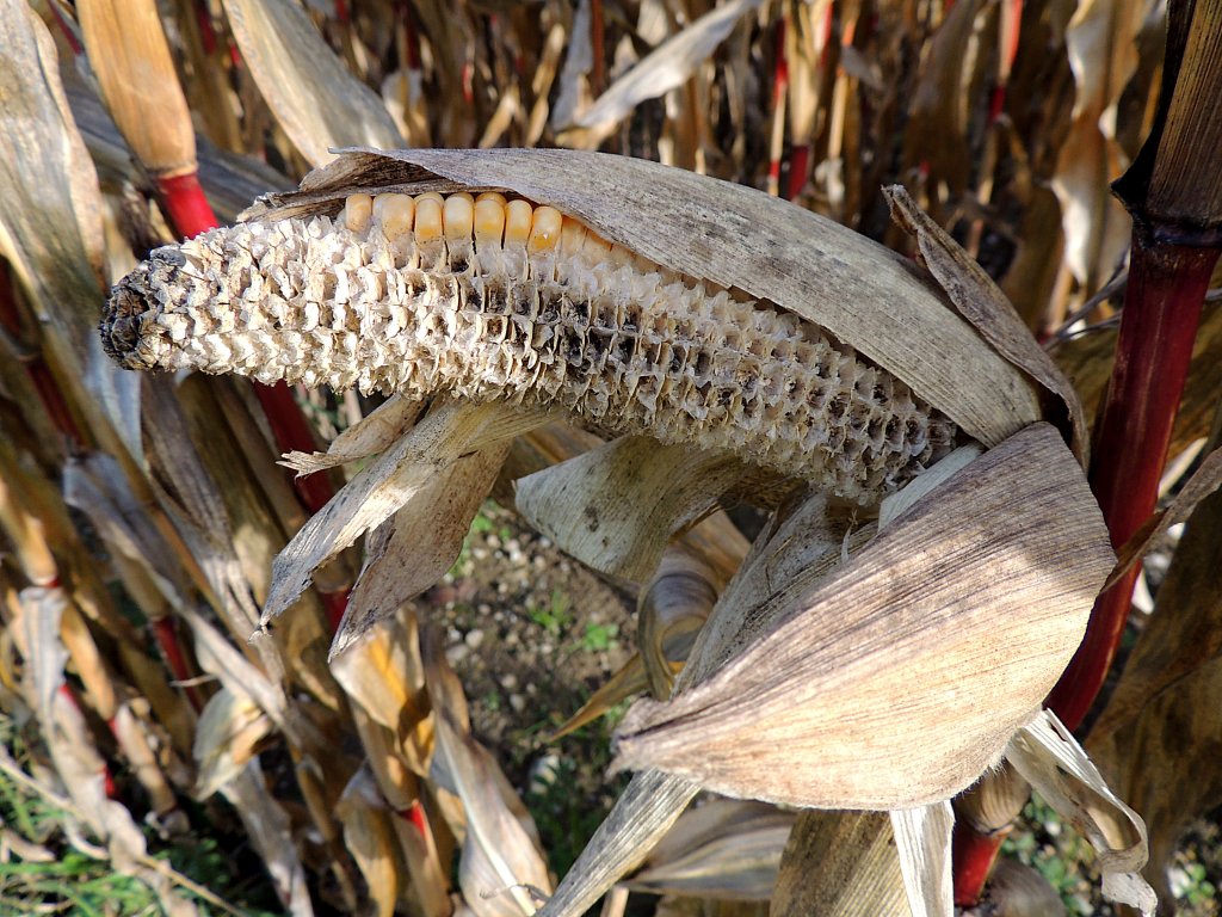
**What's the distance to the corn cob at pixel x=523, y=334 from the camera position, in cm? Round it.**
Somewhere near 22 cm.

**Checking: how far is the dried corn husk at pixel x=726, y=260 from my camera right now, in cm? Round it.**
22 cm or so.

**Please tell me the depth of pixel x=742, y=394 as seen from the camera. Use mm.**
Estimated at 223 mm.

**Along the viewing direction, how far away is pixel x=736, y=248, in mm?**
That's 221 mm.

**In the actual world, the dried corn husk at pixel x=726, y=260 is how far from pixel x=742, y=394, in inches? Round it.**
I get 1 in.

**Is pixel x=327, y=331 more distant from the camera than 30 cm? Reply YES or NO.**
NO

